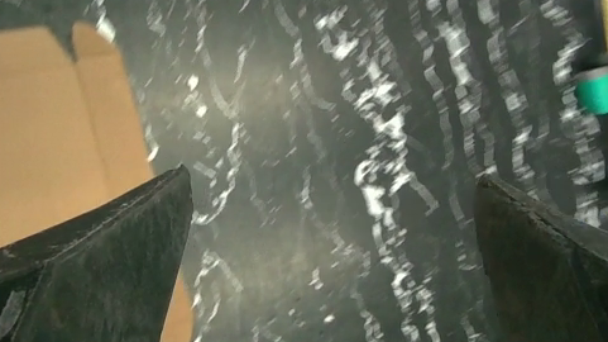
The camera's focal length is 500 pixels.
<question>Does the cardboard @ [43, 133] appear to the left of the jaws? Yes or no?</question>
<answer>Yes.</answer>
<question>Would going 0.25m forward take the gripper's fingertips beyond the cardboard @ [43, 133]? Yes or no?</question>
<answer>Yes.</answer>
